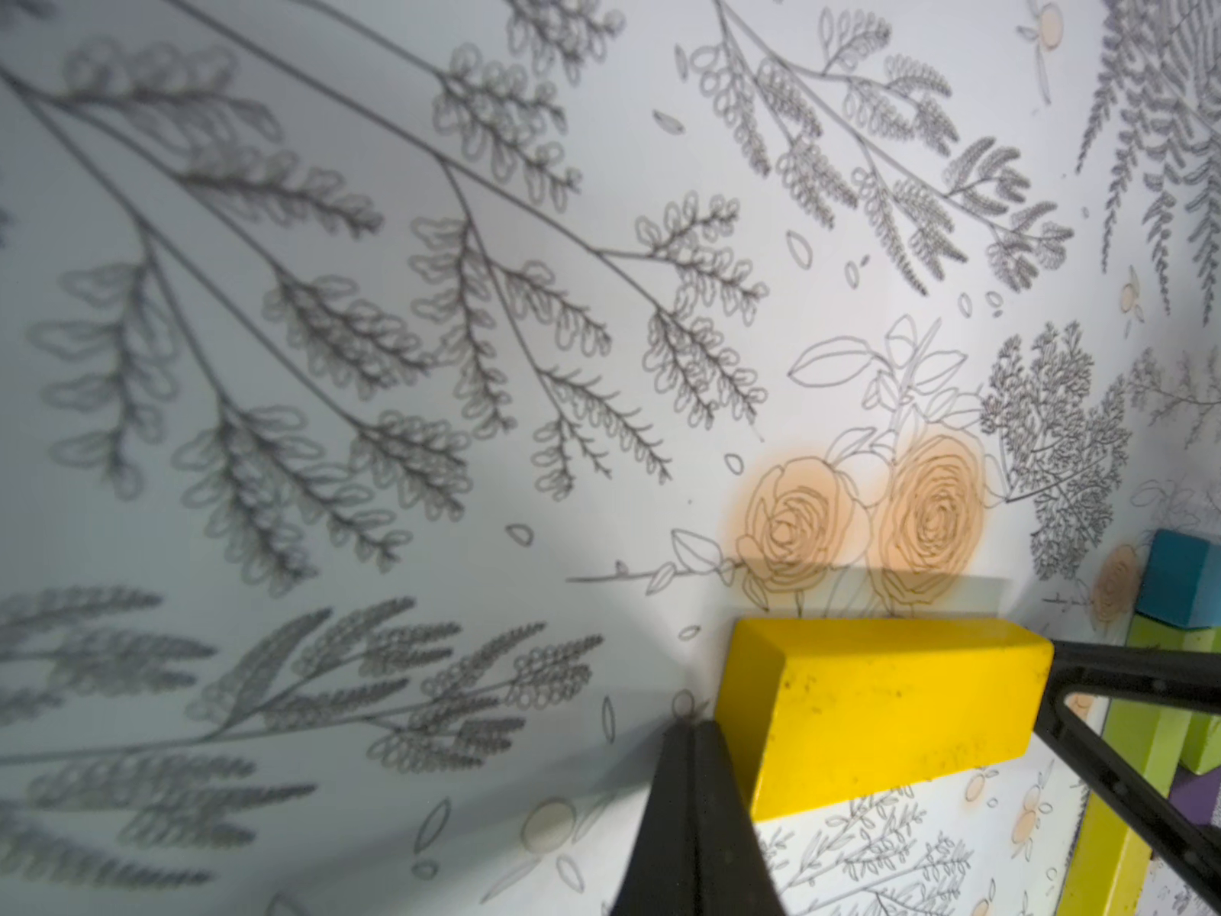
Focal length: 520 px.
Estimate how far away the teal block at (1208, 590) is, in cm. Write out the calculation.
Real size ~ 3.0 cm
Endpoints: (1200, 630), (1218, 542)
Apparent size = sqrt((1218 - 1200)**2 + (630 - 542)**2) = 90 px
Distance from the camera = focal length * real size / apparent size = 520 * 3.0 / 90 = 17.3 cm
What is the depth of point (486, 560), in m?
0.074
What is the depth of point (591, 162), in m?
0.071
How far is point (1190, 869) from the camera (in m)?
0.117
